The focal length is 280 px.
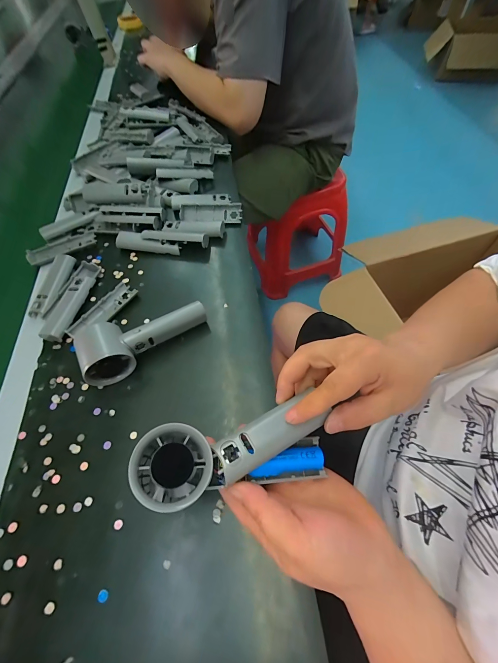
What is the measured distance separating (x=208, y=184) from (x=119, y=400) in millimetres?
441

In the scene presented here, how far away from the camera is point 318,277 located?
141.0 centimetres

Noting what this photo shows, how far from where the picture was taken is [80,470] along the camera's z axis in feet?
0.996

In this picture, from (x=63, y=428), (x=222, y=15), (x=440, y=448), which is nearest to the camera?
(x=440, y=448)

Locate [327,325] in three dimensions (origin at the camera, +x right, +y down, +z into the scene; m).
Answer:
(0.172, -0.014, 0.622)

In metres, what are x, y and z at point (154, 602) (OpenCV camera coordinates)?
(-0.083, 0.239, 0.249)

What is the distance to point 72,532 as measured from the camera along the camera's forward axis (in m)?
0.276

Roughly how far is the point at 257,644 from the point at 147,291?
1.335 feet

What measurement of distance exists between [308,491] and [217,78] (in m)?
0.805

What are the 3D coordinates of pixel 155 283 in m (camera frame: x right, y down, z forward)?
(-0.145, -0.074, 0.437)

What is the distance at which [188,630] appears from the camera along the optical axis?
0.786 ft

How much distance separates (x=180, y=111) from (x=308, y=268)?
785 mm

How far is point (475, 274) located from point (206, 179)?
47.7 cm

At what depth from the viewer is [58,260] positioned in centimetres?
44.4

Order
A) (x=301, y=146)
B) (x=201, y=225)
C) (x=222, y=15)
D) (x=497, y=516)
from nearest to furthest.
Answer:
1. (x=497, y=516)
2. (x=201, y=225)
3. (x=222, y=15)
4. (x=301, y=146)

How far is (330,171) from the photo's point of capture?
0.941 m

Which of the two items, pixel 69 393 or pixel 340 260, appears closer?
pixel 69 393

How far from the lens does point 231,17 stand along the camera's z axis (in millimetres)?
557

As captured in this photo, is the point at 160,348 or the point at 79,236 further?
the point at 79,236

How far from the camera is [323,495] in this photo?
0.759 feet

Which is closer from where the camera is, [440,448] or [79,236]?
[440,448]

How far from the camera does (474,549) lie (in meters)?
0.212

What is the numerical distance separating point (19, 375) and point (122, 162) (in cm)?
46.0
